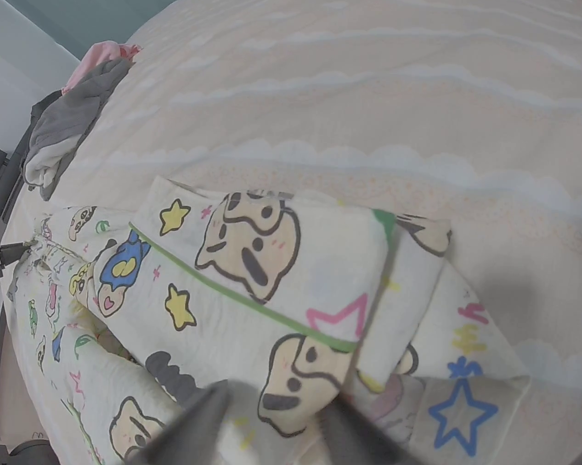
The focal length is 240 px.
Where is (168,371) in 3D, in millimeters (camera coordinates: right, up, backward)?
(-67, -76, -108)

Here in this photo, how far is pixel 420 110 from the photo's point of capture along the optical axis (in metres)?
0.122

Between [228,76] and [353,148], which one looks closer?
[353,148]

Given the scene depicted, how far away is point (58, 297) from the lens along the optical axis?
156mm

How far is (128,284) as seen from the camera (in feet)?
0.474

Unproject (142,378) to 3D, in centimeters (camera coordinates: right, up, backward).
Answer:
(-6.5, -6.3, -8.0)

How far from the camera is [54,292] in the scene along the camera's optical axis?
6.30 inches

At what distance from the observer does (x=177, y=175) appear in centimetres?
17.0

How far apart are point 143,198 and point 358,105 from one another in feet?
0.586

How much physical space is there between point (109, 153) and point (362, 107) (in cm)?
29.2

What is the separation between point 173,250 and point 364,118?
0.143m

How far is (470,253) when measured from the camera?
0.286ft

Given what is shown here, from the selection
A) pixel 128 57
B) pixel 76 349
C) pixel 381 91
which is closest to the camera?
pixel 76 349

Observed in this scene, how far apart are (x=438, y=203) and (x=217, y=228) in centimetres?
11.3

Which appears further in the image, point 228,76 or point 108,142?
point 108,142

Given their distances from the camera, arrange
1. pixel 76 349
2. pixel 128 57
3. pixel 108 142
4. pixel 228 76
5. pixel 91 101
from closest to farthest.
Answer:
1. pixel 76 349
2. pixel 228 76
3. pixel 108 142
4. pixel 91 101
5. pixel 128 57

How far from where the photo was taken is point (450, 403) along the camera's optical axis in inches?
2.45

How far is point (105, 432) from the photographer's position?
0.228ft

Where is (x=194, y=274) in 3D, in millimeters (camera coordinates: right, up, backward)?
(-54, -23, -125)

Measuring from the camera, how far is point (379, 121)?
0.130 m

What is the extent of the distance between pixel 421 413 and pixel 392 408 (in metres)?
0.012

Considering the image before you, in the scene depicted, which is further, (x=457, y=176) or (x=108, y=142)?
(x=108, y=142)

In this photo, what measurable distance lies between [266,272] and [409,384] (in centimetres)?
7.6
